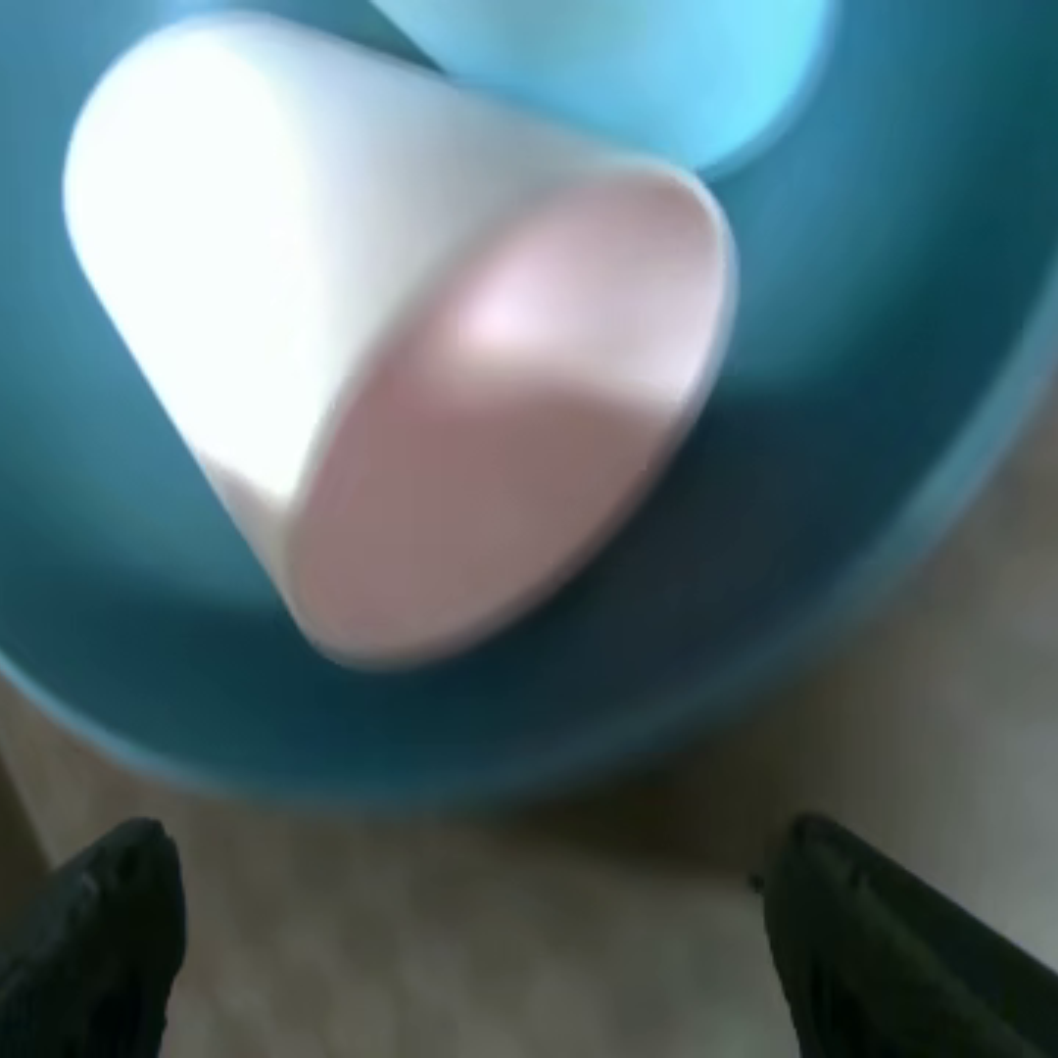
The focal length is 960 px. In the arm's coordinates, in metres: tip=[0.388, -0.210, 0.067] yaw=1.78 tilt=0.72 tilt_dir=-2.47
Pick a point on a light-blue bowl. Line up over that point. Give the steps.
Light-blue bowl: pixel (924, 207)
Spot straight below the gripper: (616, 802)
Gap right in the picture ≈ 0.052 m
Gap up in the picture ≈ 0.085 m
Picture right, in the arm's axes = (cos(yaw), sin(yaw)) = (cos(1.78), sin(1.78)) = (-0.208, 0.978)
Picture up, in the arm's axes = (-sin(yaw), cos(yaw)) = (-0.978, -0.208)
Move = gap right × picture right + gap up × picture up = 0.052 × (-0.208, 0.978) + 0.085 × (-0.978, -0.208) = (-0.094, 0.033) m
Goal = tip + move = (0.388, -0.210) + (-0.094, 0.033) = (0.294, -0.177) m
Distance to move = √((-0.094)² + 0.033²) = 0.100 m
Lined up before the move (within 0.02 m)? 0.100 ≥ 0.02, so no
